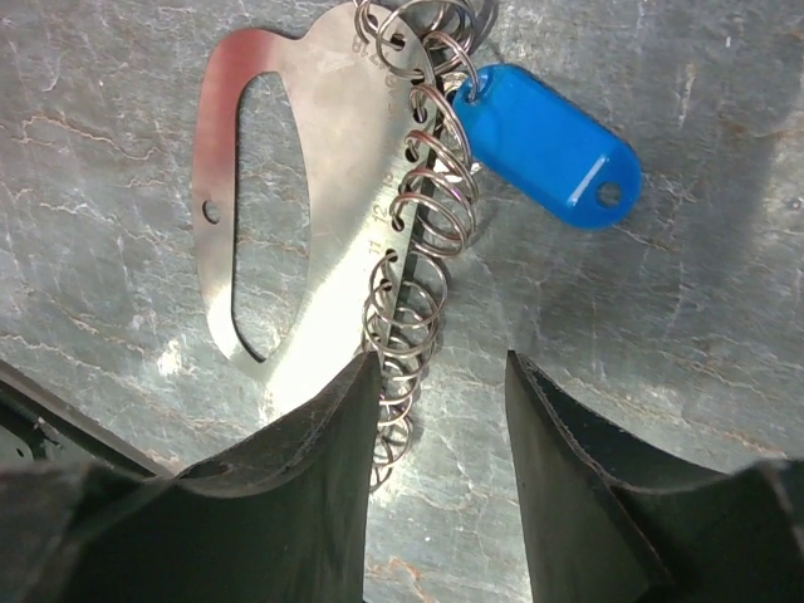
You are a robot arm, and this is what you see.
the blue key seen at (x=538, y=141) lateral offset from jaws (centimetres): right 2
